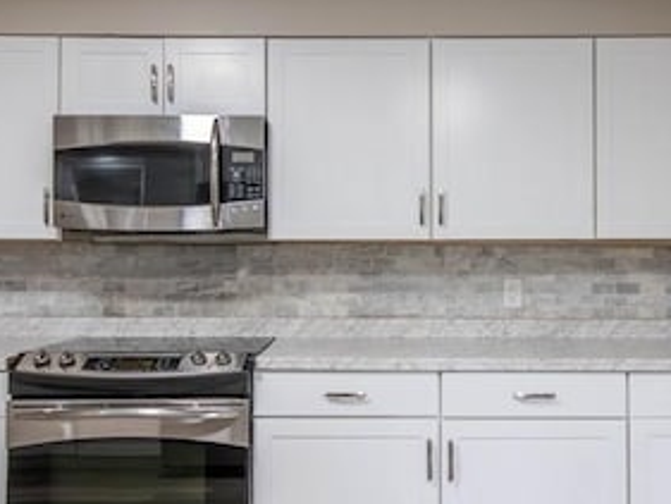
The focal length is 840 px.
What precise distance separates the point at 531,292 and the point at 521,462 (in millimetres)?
812

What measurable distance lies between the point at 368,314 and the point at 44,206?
1252mm

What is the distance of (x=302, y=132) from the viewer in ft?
9.77

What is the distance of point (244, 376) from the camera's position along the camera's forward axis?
2.61 metres

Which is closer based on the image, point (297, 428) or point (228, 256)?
point (297, 428)

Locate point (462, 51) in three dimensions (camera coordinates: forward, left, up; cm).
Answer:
(295, -45, 71)

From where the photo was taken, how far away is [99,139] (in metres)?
2.85

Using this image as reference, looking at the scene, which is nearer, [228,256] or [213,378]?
[213,378]

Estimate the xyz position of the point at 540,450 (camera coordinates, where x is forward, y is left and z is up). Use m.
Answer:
(2.61, -0.65, -0.62)

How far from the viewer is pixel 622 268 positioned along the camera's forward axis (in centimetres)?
322

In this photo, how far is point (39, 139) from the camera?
3.00m

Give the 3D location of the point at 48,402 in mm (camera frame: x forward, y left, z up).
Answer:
(2598, 872, -460)

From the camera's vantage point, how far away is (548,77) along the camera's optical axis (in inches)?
115

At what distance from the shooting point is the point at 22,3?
2984 millimetres

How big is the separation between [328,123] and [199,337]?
98cm

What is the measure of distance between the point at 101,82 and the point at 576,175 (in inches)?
67.3

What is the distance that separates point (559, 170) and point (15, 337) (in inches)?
84.2

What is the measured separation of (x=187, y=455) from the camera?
259 centimetres

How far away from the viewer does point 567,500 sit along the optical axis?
2.61 metres

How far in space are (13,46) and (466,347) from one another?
1920mm
